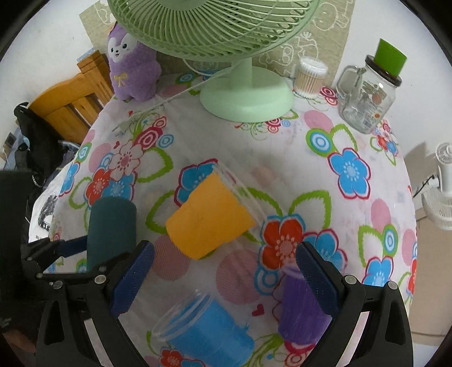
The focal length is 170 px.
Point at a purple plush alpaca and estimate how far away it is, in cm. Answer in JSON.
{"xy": [133, 73], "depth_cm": 25.0}
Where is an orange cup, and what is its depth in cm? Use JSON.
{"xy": [209, 217], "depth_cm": 14.7}
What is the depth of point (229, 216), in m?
0.14
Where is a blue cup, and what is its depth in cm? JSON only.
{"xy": [209, 330], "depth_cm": 10.8}
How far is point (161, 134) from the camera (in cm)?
26.6
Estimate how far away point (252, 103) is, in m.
0.25
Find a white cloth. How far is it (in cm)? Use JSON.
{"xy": [226, 147], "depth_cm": 24.5}
